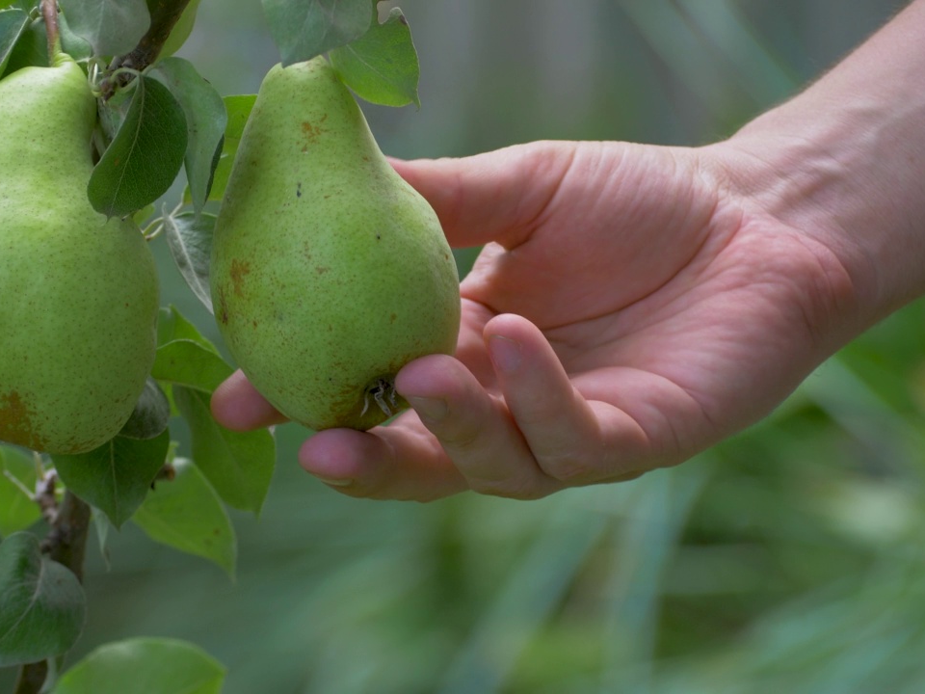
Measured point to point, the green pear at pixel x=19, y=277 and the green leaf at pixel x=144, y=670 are 16.2 cm apart.
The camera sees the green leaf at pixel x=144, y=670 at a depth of 47.7 cm.
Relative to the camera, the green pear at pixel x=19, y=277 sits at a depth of 36.8 cm.
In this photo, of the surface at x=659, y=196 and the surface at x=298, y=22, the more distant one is the surface at x=659, y=196.
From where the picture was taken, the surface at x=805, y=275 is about 55.0 cm away.
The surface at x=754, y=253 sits 56.5 cm from the camera.
